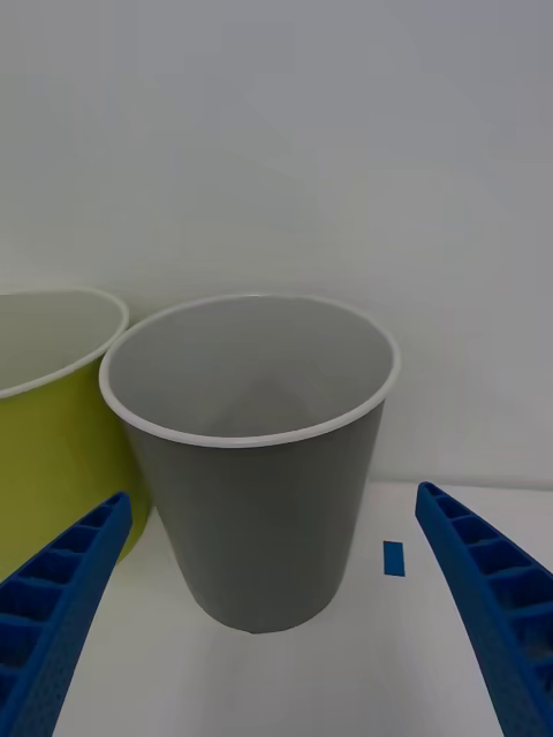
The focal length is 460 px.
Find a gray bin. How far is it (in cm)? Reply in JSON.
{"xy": [259, 507], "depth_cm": 27.5}
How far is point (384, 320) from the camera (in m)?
0.418
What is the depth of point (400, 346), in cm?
43.0
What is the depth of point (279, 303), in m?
0.400
